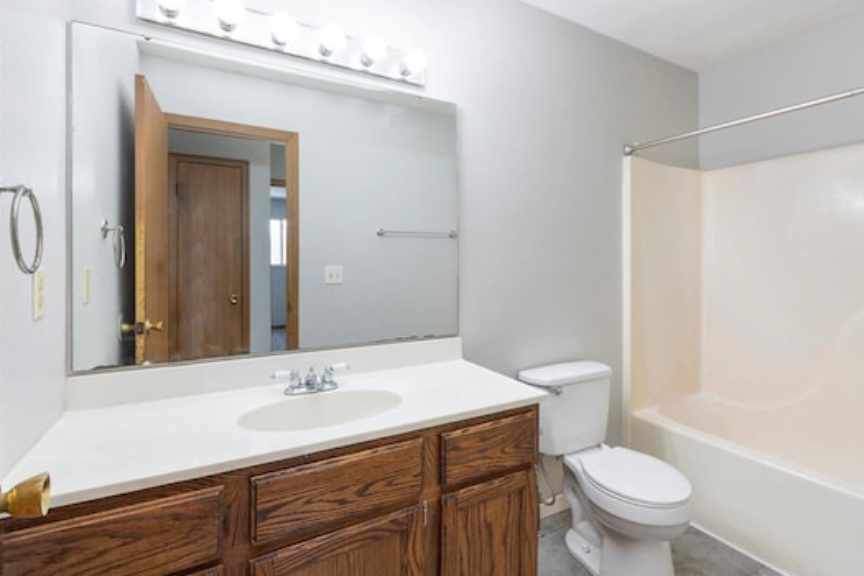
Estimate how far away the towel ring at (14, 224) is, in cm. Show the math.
Endpoints: (15, 184), (35, 273)
Physical size: about 17.1 cm
Apparent size = sqrt((35 - 15)^2 + (273 - 184)^2) = 91 px
Focal length: about 440 px
Distance = focal length * physical size / apparent size = 440 * 17.1 / 91 = 82.7 cm
